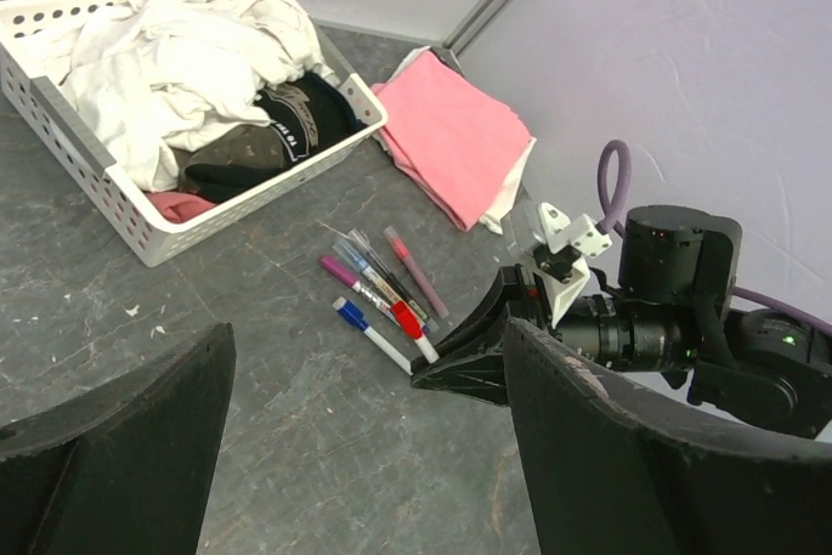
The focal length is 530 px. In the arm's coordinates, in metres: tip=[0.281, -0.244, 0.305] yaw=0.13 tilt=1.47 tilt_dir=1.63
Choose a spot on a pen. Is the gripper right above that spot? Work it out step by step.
Pen: pixel (400, 248)
Spot straight below the gripper: (144, 491)
Offset right in the image ≈ 0.214 m
Offset up in the image ≈ 0.269 m
Image right, in the arm's axes = (cos(yaw), sin(yaw)) = (cos(0.13), sin(0.13)) = (0.992, 0.130)
Image up, in the arm's axes = (-sin(yaw), cos(yaw)) = (-0.130, 0.992)
Move = offset right × image right + offset up × image up = 0.214 × (0.992, 0.130) + 0.269 × (-0.130, 0.992) = (0.177, 0.295) m
Goal = tip + move = (0.281, -0.244) + (0.177, 0.295) = (0.458, 0.051) m
Distance to move = √(0.177² + 0.295²) = 0.344 m
Lined up (within 0.02 m)? 0.344 ≥ 0.02, so no
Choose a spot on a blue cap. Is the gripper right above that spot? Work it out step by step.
Blue cap: pixel (343, 305)
Spot straight below the gripper: (144, 491)
Offset right in the image ≈ 0.143 m
Offset up in the image ≈ 0.177 m
Image right, in the arm's axes = (cos(yaw), sin(yaw)) = (cos(0.13), sin(0.13)) = (0.992, 0.130)
Image up, in the arm's axes = (-sin(yaw), cos(yaw)) = (-0.130, 0.992)
Move = offset right × image right + offset up × image up = 0.143 × (0.992, 0.130) + 0.177 × (-0.130, 0.992) = (0.119, 0.194) m
Goal = tip + move = (0.281, -0.244) + (0.119, 0.194) = (0.400, -0.050) m
Distance to move = √(0.119² + 0.194²) = 0.228 m
Lined up (within 0.02 m)? 0.228 ≥ 0.02, so no
